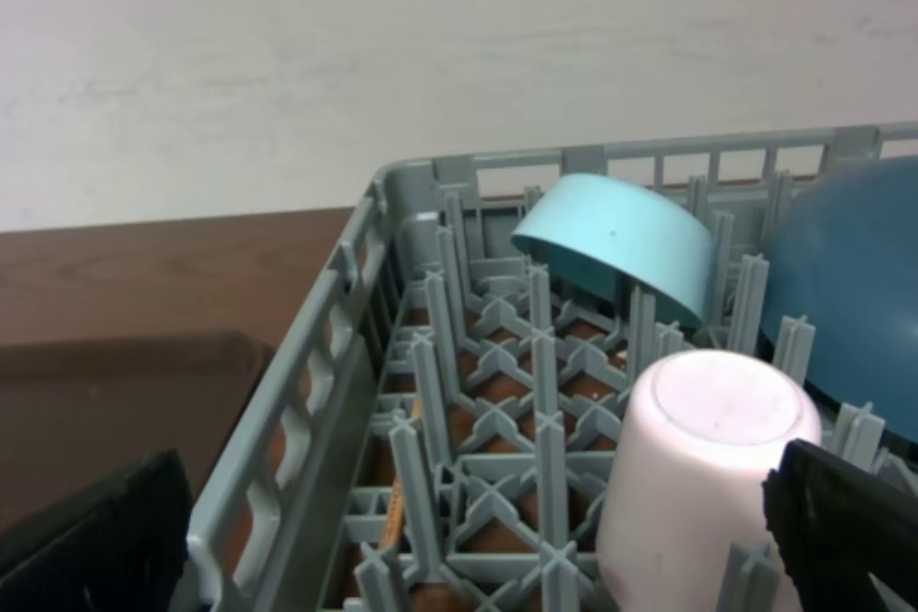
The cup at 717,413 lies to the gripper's right.
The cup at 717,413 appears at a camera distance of 18.4 cm.
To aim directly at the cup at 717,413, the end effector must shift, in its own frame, down.
